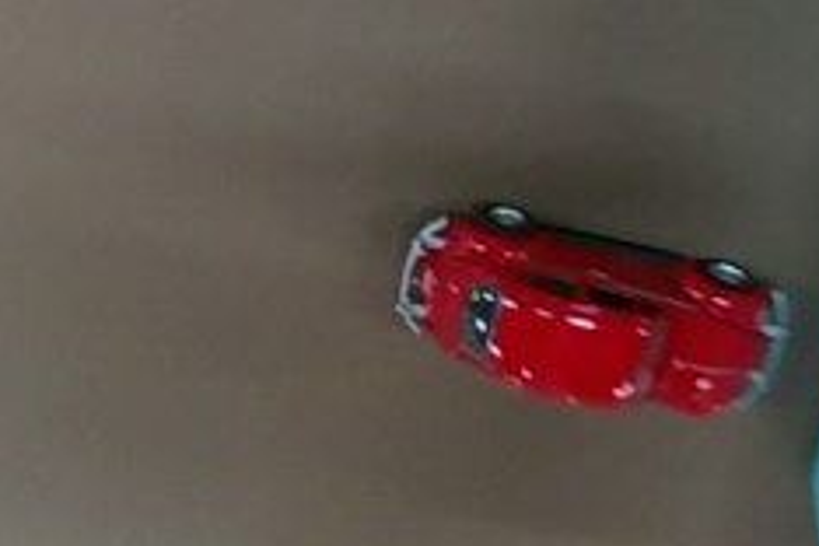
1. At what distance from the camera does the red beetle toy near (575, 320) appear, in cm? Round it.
Around 37 centimeters.
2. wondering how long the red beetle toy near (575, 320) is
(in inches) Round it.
Around 4 inches.
